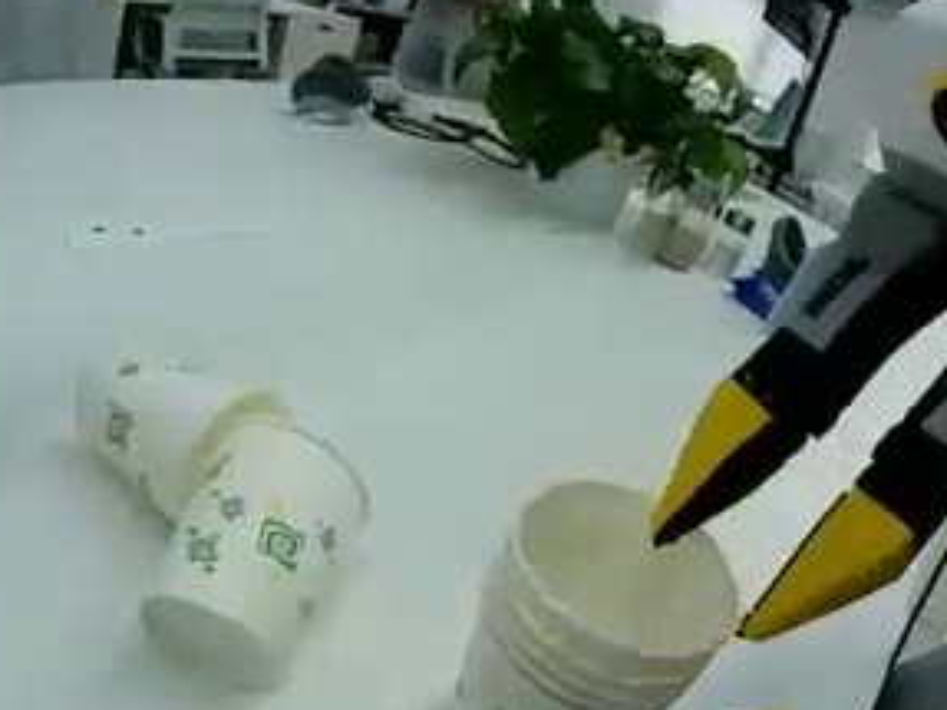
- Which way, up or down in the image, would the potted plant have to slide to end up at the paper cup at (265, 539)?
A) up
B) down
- B
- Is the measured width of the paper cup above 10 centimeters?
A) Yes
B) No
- B
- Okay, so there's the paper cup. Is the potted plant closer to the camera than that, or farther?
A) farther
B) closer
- A
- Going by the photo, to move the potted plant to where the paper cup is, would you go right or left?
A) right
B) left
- B
